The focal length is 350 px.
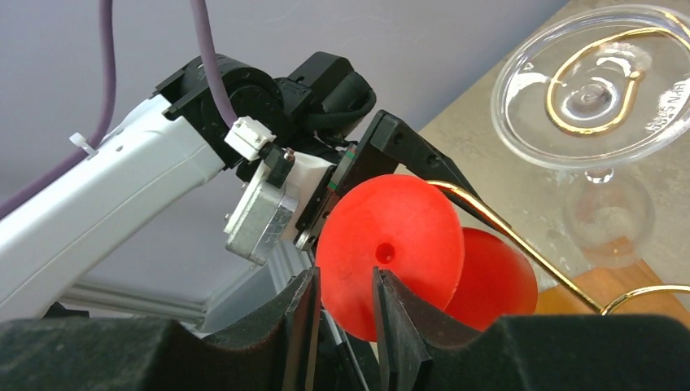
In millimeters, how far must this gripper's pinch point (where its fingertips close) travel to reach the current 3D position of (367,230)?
26

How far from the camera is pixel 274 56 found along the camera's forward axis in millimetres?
477

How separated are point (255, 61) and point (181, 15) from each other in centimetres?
9.9

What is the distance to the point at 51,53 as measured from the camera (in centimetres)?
38.5

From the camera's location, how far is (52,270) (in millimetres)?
219

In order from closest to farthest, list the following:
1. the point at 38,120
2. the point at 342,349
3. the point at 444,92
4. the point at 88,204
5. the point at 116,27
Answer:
the point at 88,204 < the point at 116,27 < the point at 38,120 < the point at 342,349 < the point at 444,92

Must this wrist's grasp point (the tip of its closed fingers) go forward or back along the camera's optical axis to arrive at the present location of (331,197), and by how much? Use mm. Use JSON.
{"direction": "forward", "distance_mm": 82}

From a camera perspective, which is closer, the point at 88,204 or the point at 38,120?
the point at 88,204

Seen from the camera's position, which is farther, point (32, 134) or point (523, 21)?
point (523, 21)

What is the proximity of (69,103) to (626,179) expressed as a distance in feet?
2.210

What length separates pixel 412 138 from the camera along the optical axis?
22.0 cm

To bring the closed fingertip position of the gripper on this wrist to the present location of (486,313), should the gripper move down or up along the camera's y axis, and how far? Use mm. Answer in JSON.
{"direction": "down", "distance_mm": 27}

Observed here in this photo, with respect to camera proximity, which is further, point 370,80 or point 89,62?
point 370,80

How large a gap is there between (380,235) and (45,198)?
0.675 ft

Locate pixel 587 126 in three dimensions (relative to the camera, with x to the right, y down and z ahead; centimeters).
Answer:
(8.9, -2.8, 13.3)

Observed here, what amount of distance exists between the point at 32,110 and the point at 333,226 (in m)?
0.451

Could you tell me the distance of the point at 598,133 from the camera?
0.129 metres

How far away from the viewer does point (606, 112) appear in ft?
0.428

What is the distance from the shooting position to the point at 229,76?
22.2 centimetres

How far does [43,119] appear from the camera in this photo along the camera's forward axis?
16.64 inches

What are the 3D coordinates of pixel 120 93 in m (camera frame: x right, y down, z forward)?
(-0.287, -0.133, 0.435)

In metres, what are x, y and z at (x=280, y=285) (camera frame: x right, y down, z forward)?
(-0.133, 0.159, 0.660)

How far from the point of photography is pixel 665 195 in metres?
0.387

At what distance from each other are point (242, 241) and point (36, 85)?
40.0 centimetres

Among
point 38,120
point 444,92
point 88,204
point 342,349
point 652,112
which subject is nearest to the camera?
point 652,112

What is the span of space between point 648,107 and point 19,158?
0.611 metres

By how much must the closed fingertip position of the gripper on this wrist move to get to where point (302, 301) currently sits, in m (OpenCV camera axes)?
(-0.012, 0.002, -0.050)
